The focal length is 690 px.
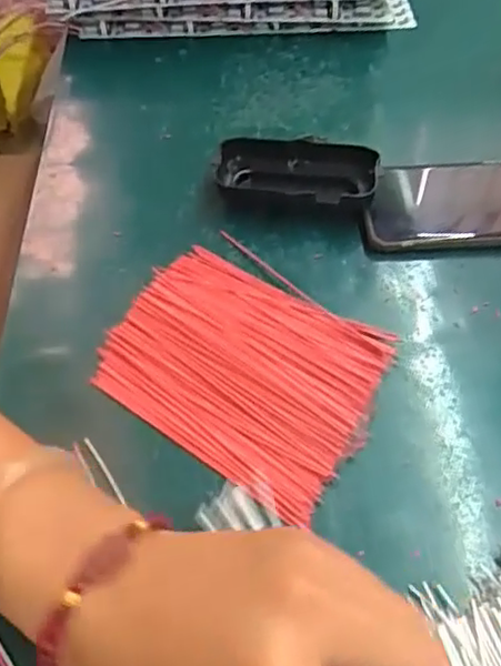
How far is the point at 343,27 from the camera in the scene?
57.5cm

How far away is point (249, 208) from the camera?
1.494ft

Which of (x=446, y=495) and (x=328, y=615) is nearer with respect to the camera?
(x=328, y=615)

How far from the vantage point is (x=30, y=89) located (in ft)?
3.979

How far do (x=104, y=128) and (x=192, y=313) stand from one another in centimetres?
21.2

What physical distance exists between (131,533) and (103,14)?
18.33 inches

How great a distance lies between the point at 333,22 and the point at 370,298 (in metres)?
0.285

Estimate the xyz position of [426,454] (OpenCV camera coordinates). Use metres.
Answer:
(0.092, 0.064, 0.362)

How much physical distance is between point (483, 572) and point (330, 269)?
0.197 metres

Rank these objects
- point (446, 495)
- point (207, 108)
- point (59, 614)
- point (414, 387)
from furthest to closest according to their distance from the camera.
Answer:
point (207, 108)
point (414, 387)
point (446, 495)
point (59, 614)

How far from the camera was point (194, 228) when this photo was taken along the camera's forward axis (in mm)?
461

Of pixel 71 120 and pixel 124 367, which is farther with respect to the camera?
pixel 71 120

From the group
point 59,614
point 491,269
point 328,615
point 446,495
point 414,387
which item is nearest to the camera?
point 328,615

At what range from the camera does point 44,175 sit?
48.3cm

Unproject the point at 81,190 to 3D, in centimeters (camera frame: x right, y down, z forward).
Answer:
(-11.7, -9.9, 47.7)

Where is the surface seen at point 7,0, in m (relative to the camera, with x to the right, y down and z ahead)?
(-0.209, -0.286, 0.583)

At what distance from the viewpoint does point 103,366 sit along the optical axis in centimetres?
38.9

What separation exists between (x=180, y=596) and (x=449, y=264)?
292 mm

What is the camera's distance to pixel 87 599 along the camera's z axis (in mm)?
231

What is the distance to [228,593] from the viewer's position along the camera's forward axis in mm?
207

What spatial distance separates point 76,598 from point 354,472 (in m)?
0.167

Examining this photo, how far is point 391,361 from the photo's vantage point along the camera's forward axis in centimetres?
38.5

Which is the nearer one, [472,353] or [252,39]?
[472,353]
